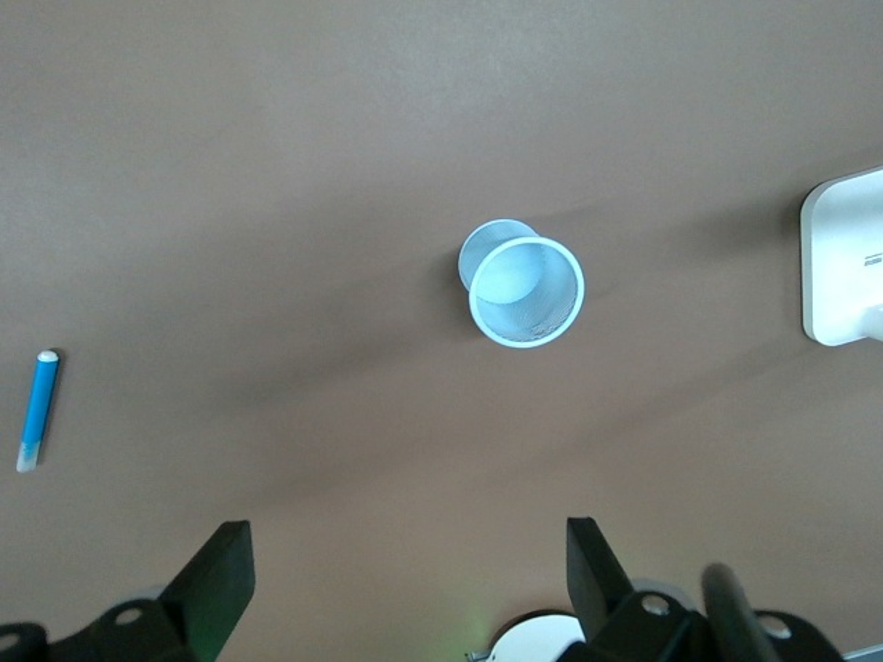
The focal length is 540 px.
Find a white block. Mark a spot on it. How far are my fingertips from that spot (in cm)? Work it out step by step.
Where the fingertips would meet: at (409, 527), depth ≈ 16.4 cm
White block: at (845, 262), depth ≈ 51.2 cm
Ahead = object depth - fingertip depth = 51.2 - 16.4 = 34.8 cm
Right of the fingertips ≈ 39.8 cm
Down from the fingertips ≈ -12.8 cm
Straight-line distance = √(ahead² + right² + down²) = √(34.8² + 39.8² + (-12.8)²) = 54.4 cm
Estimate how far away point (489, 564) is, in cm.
62.9
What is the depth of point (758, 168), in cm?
48.9
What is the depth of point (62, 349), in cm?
49.2
